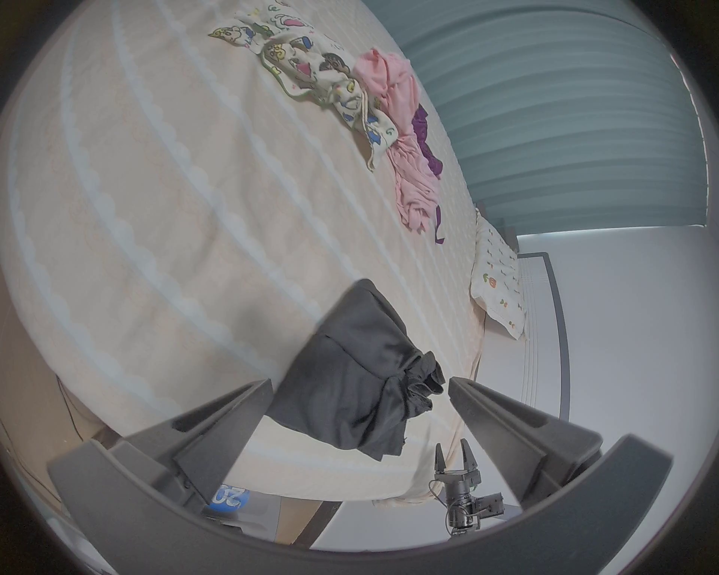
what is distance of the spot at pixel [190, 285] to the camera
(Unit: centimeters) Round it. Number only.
12
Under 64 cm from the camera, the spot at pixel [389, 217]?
Yes.
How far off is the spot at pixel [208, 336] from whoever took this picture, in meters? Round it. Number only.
0.13
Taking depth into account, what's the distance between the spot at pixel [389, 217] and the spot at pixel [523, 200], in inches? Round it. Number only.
61
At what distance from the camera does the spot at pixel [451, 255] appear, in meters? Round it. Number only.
0.59
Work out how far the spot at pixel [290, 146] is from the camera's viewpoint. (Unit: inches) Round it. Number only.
8
